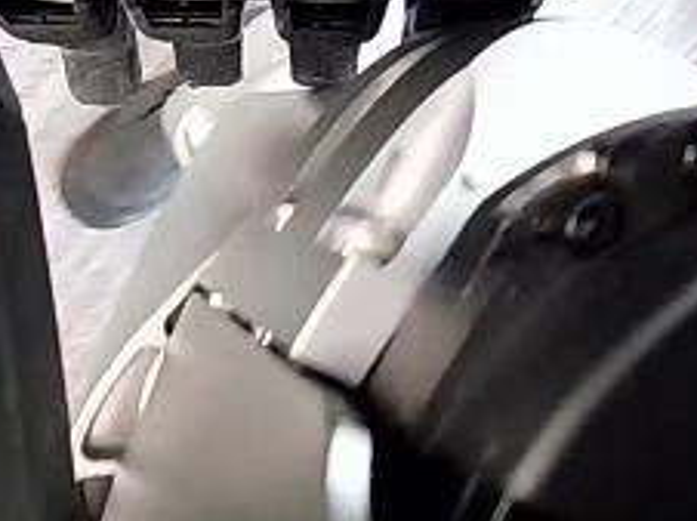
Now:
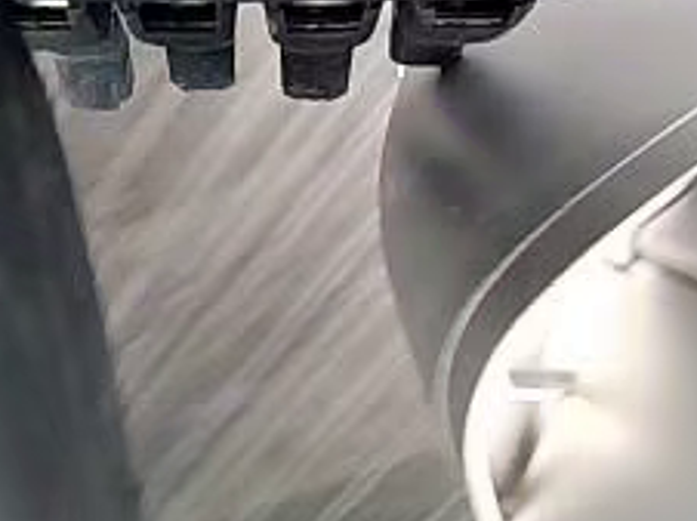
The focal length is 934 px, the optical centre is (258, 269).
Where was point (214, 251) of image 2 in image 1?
out of view
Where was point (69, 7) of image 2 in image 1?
on the gripper
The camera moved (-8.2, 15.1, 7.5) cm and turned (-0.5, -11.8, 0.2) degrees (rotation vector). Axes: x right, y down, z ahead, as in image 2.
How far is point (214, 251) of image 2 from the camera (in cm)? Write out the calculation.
Same point in image 1: out of view, so can't triangulate
Estimated depth: about 68.3 cm
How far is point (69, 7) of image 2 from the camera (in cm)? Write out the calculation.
Same point in image 1: it moves with the camera, so can't triangulate
Estimated depth: about 9.5 cm
